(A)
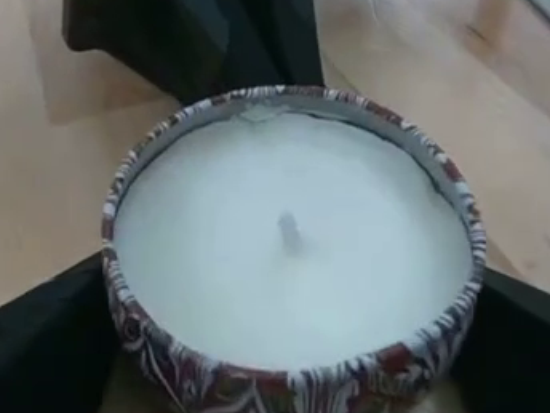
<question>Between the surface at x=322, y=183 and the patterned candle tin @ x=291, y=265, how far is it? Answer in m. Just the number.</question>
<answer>0.019</answer>
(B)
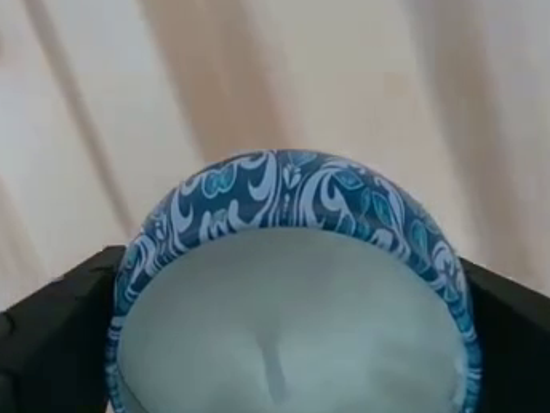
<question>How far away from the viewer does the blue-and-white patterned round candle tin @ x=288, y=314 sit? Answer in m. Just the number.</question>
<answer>0.087</answer>
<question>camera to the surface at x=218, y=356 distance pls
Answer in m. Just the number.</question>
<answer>0.090</answer>
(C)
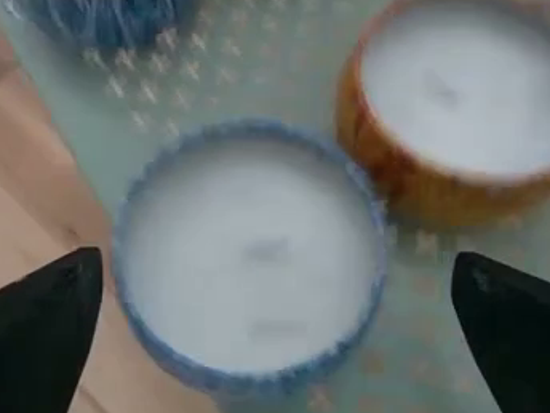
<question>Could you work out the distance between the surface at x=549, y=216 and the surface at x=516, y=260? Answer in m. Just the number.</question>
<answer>0.017</answer>
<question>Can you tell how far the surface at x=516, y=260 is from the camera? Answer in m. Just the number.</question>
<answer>0.145</answer>
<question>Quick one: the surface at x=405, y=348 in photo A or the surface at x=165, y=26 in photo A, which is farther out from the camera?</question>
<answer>surface at x=165, y=26 in photo A</answer>
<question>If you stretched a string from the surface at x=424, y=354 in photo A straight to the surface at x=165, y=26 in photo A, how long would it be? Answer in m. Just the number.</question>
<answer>0.081</answer>
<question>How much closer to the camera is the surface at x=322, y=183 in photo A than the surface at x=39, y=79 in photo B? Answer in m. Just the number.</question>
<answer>0.096</answer>
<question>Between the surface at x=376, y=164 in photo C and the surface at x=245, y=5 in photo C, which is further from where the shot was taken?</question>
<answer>surface at x=245, y=5 in photo C</answer>
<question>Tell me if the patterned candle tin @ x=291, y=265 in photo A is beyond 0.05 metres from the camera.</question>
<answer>Yep</answer>
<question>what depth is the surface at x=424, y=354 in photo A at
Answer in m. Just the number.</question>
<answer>0.079</answer>
